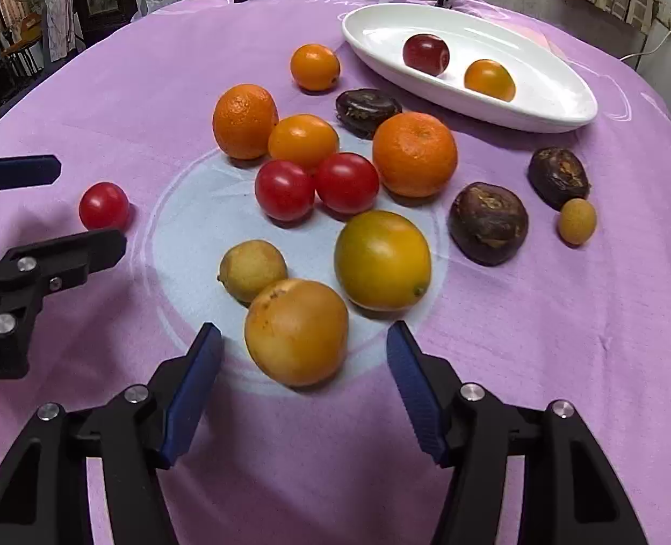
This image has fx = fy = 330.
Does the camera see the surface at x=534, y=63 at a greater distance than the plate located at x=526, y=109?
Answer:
Yes.
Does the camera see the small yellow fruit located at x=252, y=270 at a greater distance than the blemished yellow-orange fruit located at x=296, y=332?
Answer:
Yes.
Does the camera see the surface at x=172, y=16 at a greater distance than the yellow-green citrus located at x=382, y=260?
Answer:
Yes.
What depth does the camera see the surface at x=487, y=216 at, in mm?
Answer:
Around 140 mm.
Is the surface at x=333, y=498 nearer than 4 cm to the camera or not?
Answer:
No.
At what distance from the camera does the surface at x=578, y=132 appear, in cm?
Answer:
Around 21.4 cm.
